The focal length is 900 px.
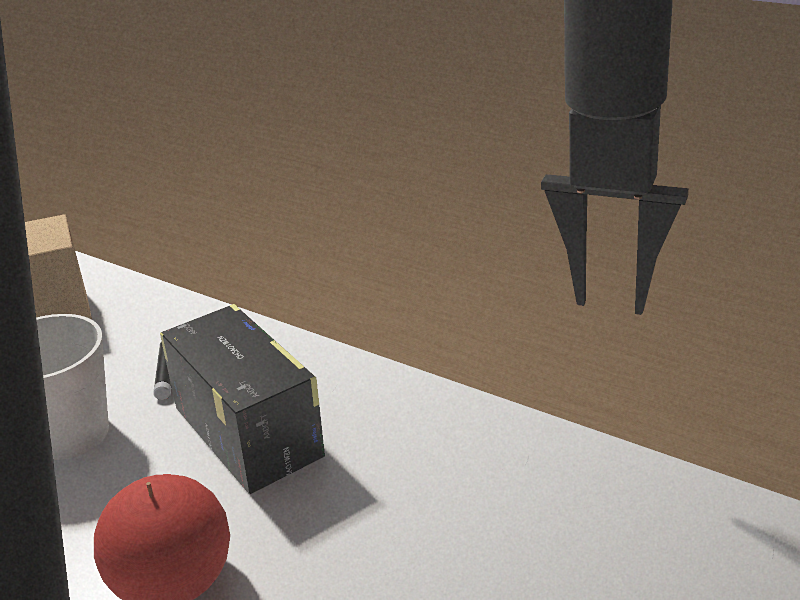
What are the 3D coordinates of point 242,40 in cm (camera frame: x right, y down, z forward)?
(-74.3, -122.4, 424.5)

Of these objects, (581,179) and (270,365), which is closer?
(581,179)

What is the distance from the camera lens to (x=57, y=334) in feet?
2.26

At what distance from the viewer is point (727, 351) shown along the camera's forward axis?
2044mm

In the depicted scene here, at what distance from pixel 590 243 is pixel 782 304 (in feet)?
1.73

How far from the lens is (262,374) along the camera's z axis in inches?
24.68

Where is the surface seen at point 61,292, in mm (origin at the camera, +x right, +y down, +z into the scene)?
(-296, -7, 787)

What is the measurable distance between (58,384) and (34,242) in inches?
7.99

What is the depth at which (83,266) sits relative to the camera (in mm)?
916

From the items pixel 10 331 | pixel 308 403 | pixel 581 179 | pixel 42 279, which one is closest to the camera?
pixel 10 331

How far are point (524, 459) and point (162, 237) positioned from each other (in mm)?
2125

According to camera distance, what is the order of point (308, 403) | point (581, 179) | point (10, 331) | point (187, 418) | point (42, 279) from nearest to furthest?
point (10, 331) → point (581, 179) → point (308, 403) → point (187, 418) → point (42, 279)

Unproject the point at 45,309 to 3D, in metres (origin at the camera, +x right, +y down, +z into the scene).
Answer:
(-0.311, 0.008, 0.789)

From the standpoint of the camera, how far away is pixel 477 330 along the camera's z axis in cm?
215.1

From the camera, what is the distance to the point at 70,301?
0.79 meters

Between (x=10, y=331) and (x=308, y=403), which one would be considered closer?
(x=10, y=331)

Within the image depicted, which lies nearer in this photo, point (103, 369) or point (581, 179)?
point (581, 179)

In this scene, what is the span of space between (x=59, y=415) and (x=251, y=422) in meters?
0.15

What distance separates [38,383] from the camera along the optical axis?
0.863 feet

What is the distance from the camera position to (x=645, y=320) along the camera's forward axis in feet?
7.09

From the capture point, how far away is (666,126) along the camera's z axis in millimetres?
3171

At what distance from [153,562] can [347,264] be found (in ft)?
6.37

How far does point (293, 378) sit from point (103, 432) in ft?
0.56
